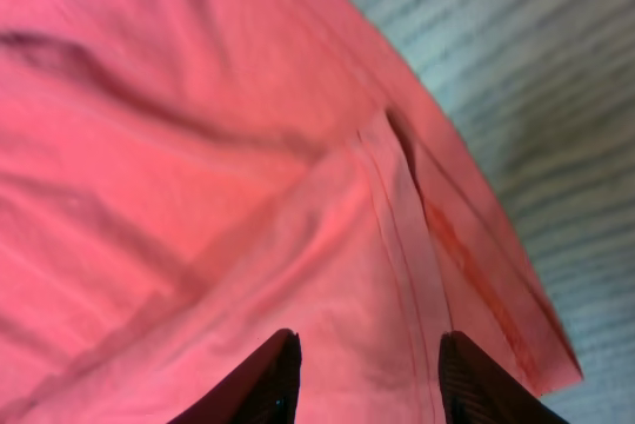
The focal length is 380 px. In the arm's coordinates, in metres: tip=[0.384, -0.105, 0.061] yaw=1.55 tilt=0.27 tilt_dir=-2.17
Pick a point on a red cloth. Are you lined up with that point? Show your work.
Red cloth: at (221, 213)
Where the gripper would land: (407, 248)
Gap right in the image ~ -0.089 m
Gap up in the image ~ 0.008 m
Image right, in the arm's axes = (cos(yaw), sin(yaw)) = (cos(1.55), sin(1.55)) = (0.021, 1.000)
Image up, in the arm's axes = (-sin(yaw), cos(yaw)) = (-1.000, 0.021)
Move = gap right * image right + gap up * image up = -0.089 * (0.021, 1.000) + 0.008 * (-1.000, 0.021) = (-0.010, -0.089) m
New position = tip + move = (0.384, -0.105) + (-0.010, -0.089) = (0.374, -0.194) m
Length of the move = sqrt((-0.010)**2 + (-0.089)**2) = 0.090 m
Lined up (within 0.02 m)? 0.090 >= 0.02, so no
